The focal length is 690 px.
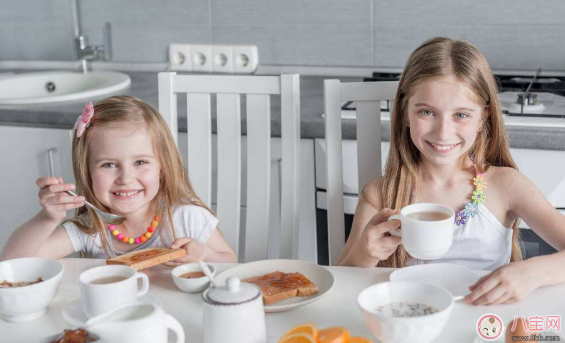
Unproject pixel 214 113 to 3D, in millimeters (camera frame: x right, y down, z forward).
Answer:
(-210, -180, 2119)

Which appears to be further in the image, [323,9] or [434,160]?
[323,9]

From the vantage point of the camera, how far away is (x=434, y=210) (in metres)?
1.21

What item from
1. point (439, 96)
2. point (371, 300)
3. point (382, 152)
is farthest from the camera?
point (382, 152)

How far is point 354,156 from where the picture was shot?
6.57 feet

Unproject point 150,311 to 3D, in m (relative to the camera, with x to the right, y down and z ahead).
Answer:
(-0.18, 0.19, 0.93)

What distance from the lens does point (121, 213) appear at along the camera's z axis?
162cm

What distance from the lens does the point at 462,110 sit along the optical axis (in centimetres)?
149

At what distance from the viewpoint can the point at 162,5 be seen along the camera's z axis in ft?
8.76

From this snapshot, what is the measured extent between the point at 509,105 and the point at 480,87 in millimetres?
547

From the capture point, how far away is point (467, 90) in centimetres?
149

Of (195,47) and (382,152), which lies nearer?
(382,152)

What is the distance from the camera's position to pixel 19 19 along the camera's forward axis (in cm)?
282

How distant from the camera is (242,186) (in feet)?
7.25

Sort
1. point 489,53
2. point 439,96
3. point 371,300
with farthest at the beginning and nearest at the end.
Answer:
point 489,53 > point 439,96 > point 371,300

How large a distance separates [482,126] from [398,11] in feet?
3.20

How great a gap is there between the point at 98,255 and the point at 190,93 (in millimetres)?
473

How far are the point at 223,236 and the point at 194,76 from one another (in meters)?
0.43

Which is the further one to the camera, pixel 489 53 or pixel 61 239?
pixel 489 53

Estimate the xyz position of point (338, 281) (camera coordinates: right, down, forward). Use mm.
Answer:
(103, 201, 1258)

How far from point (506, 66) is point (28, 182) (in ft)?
5.45

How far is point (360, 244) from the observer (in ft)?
4.34

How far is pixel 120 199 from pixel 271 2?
1286 mm
